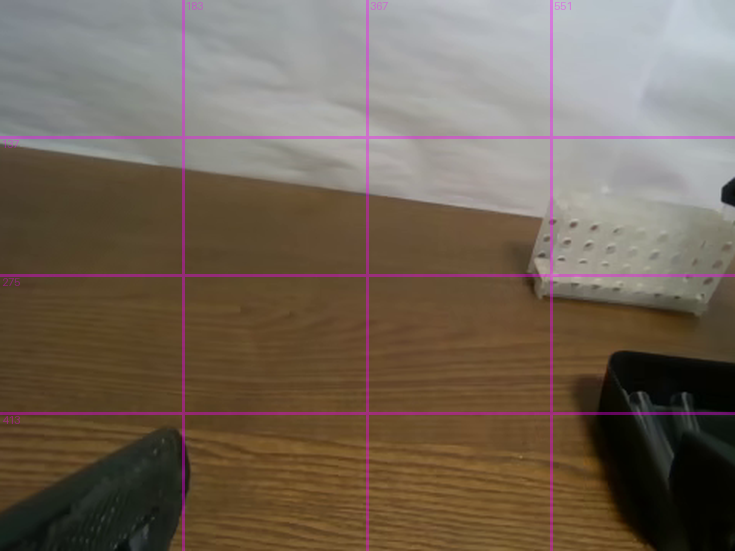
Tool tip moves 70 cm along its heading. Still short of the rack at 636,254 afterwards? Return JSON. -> {"estimate": false}
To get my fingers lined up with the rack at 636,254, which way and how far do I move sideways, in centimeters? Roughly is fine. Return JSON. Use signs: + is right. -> {"right_cm": 19}
